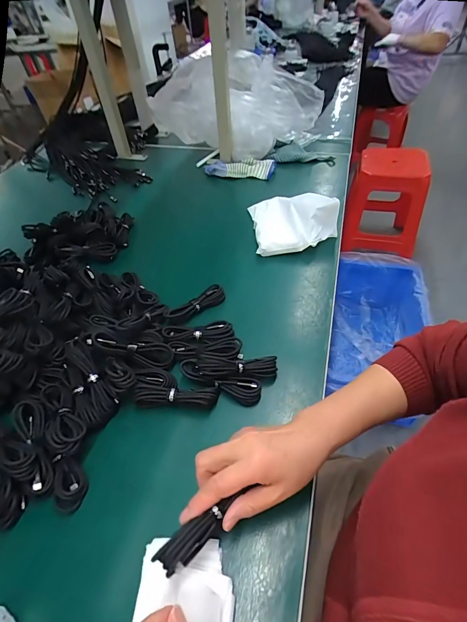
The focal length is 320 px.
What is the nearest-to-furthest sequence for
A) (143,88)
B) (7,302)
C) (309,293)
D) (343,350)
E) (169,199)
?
(7,302) → (309,293) → (169,199) → (143,88) → (343,350)

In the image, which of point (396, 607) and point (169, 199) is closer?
point (396, 607)

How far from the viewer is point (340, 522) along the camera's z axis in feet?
1.25

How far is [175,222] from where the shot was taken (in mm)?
774

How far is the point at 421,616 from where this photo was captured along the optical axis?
0.18 metres

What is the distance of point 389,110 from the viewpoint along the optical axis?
1.95 meters

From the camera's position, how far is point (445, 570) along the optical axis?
0.18m

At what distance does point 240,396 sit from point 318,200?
424 millimetres

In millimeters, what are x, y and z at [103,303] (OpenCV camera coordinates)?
(-219, -13, 545)

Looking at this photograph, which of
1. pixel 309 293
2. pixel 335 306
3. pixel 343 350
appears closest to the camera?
pixel 309 293

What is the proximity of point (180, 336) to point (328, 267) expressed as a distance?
32.4 cm

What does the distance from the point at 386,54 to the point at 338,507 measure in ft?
6.74

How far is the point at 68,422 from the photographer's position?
0.39 m

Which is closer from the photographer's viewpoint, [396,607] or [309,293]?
[396,607]

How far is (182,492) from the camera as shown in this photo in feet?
1.53

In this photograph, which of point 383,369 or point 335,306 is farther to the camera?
point 335,306

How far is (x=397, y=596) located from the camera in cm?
19.2

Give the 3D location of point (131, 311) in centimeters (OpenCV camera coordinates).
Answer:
(-17.4, 0.0, 55.0)

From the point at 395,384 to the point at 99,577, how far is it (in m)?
0.42

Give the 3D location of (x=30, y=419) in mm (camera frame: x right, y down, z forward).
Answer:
(-257, 137, 408)

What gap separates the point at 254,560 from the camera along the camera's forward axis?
31.8 cm

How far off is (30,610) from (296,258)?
2.023 feet

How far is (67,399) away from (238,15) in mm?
934
